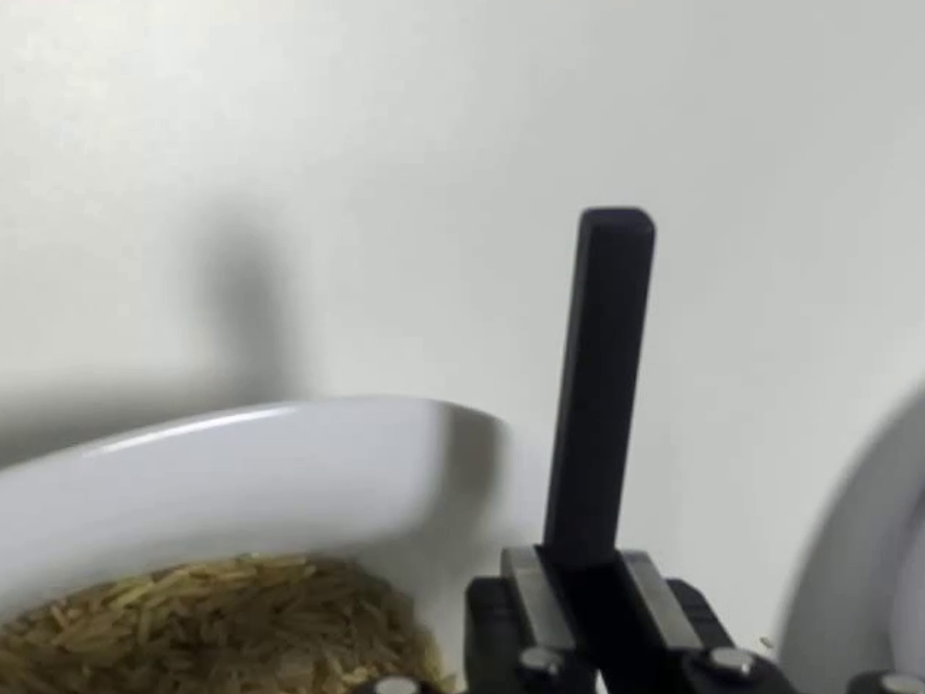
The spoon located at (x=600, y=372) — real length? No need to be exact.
5 cm
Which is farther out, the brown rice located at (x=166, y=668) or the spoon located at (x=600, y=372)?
the brown rice
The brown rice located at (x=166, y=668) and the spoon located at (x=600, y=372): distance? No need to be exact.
9 cm
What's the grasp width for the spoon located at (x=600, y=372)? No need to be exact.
1 cm
